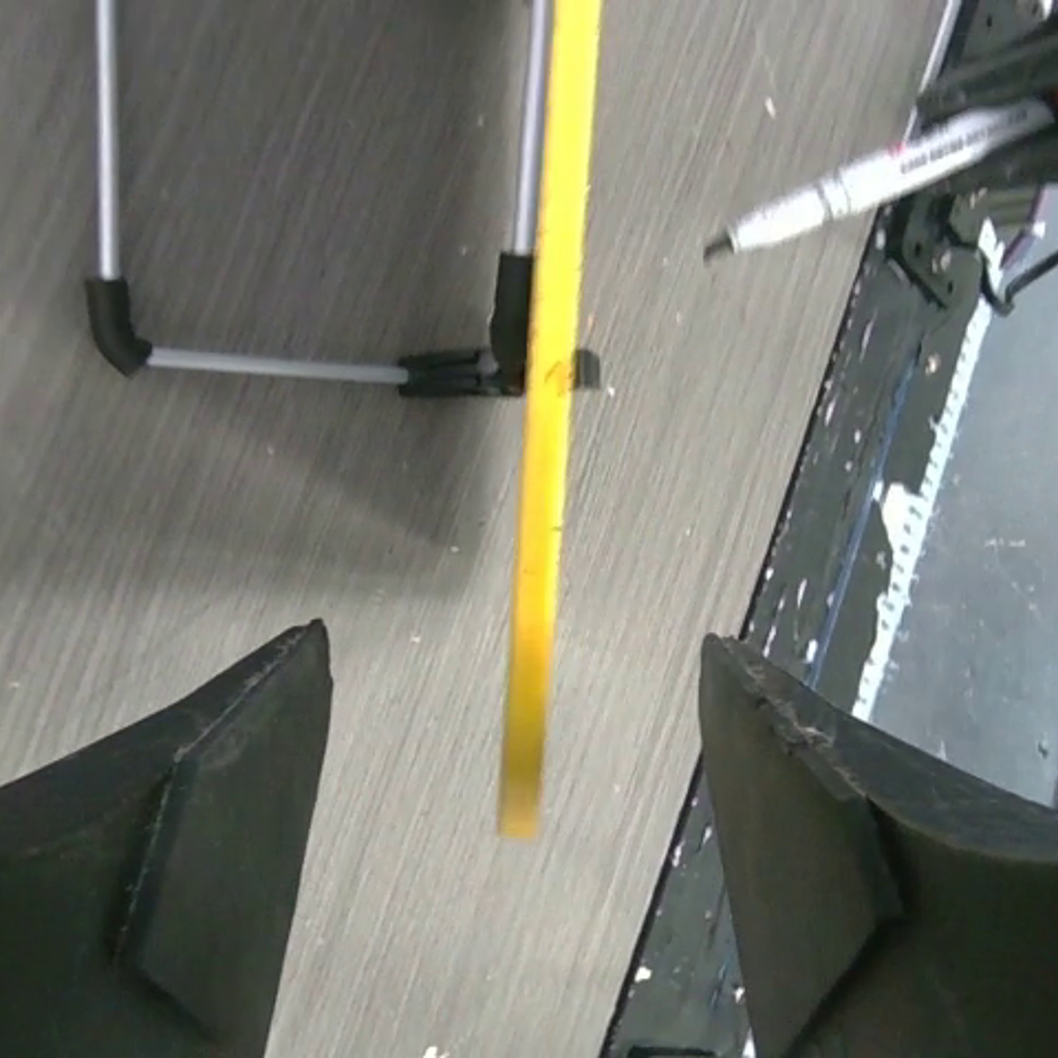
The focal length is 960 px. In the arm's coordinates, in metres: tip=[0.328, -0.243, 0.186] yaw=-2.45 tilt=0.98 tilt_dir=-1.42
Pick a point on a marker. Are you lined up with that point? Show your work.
Marker: pixel (926, 159)
Going straight down, the gripper lands at: (173, 559)
Error right in the picture ≈ 0.115 m
Error up in the picture ≈ 0.095 m
Picture right, in the arm's axes = (cos(yaw), sin(yaw)) = (cos(-2.45), sin(-2.45)) = (-0.770, -0.638)
Picture up, in the arm's axes = (-sin(yaw), cos(yaw)) = (0.638, -0.770)
Move = error right · picture right + error up · picture up = 0.115 · (-0.770, -0.638) + 0.095 · (0.638, -0.770) = (-0.028, -0.147) m
New position = tip + move = (0.328, -0.243) + (-0.028, -0.147) = (0.300, -0.390) m
Length of the move = √((-0.028)² + (-0.147)²) = 0.150 m
Lined up (within 0.02 m)? 0.150 ≥ 0.02, so no
